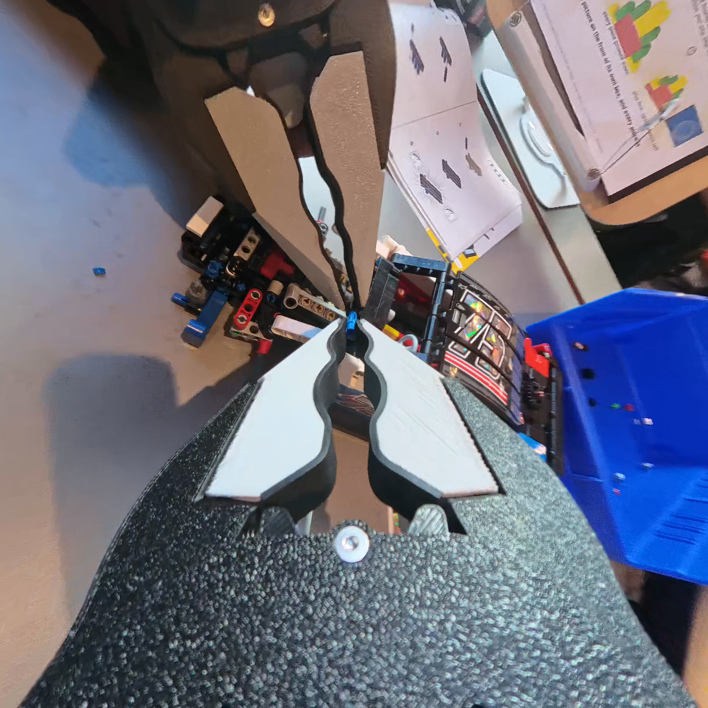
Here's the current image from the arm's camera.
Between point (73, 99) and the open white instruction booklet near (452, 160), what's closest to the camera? point (73, 99)
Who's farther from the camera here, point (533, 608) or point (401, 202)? point (401, 202)
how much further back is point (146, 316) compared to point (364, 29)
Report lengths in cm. 4.5 cm
